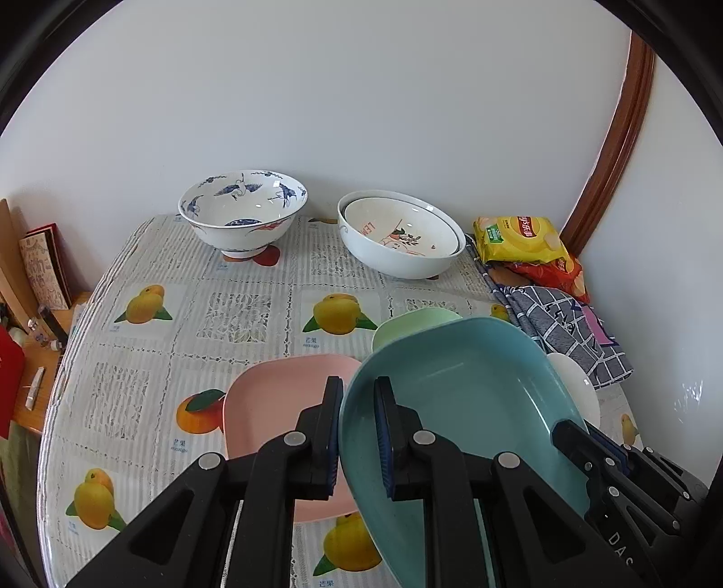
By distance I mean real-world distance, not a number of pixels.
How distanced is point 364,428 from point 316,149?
1.425 ft

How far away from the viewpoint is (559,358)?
27.8cm

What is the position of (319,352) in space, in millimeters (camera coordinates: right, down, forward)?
(-40, 39, 291)

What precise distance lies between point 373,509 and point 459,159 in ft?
1.763

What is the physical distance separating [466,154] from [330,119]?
10.09 inches

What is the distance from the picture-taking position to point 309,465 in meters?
0.071

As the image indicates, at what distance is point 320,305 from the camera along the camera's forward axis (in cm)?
32.7

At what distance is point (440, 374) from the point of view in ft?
0.472

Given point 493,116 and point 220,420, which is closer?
point 220,420

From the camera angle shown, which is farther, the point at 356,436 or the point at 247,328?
the point at 247,328

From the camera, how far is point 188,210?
30.9 centimetres

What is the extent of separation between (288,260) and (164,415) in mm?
260

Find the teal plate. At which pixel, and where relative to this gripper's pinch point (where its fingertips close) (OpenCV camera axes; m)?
(457, 398), offset (0.054, 0.011, 0.009)

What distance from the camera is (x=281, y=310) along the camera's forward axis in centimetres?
31.3

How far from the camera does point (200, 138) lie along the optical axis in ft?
1.101

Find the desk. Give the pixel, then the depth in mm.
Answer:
[136,362], 225 mm

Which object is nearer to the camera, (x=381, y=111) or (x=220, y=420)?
(x=220, y=420)

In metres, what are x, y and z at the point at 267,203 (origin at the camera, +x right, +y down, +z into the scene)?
(-0.145, -0.178, 0.406)

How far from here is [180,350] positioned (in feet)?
0.821
